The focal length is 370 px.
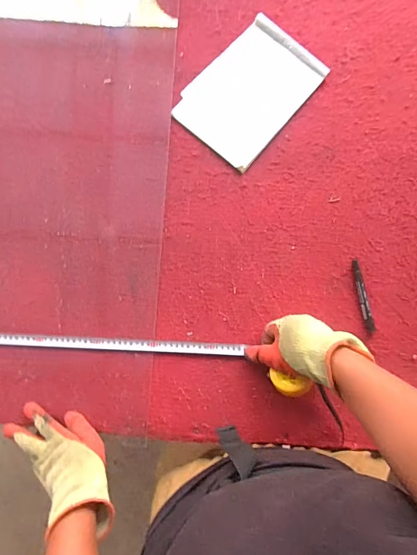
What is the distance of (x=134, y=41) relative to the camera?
73.2cm

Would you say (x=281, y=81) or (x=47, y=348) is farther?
(x=281, y=81)

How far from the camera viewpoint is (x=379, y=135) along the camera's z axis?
72.1cm

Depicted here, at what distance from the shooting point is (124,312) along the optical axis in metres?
0.647

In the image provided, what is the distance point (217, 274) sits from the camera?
0.661 metres

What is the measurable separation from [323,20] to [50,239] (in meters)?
0.682

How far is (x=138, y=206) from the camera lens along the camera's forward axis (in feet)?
2.218

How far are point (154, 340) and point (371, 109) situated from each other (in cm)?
60.2

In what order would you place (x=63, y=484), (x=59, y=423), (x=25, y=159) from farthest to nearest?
(x=25, y=159) → (x=59, y=423) → (x=63, y=484)

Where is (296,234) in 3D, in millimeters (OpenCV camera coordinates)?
(160, -78, 681)

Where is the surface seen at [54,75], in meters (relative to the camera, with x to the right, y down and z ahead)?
(-0.298, -0.390, 0.718)

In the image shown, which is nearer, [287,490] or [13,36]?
[287,490]

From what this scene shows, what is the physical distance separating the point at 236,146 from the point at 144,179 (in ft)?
0.593

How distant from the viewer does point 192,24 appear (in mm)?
738

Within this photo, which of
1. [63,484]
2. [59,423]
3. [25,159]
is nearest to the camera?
[63,484]

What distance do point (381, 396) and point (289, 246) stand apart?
314 mm

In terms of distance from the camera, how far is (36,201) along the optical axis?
0.668 m

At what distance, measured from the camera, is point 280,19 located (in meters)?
0.749

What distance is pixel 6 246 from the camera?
0.655 meters

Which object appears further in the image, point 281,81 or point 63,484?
point 281,81

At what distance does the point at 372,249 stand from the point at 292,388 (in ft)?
0.984

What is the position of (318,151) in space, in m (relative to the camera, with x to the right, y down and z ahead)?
(0.208, -0.237, 0.709)

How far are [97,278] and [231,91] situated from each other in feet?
1.430
